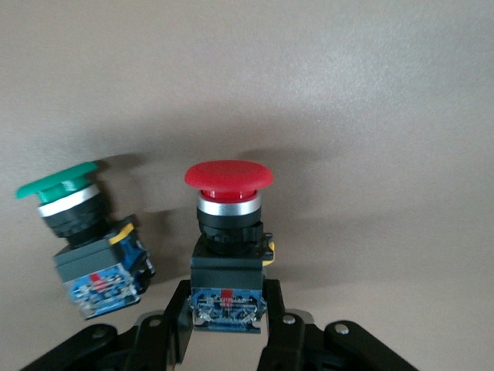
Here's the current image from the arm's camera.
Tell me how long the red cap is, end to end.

Probably 3.9 cm.

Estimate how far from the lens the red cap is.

12.8 cm, roughly.

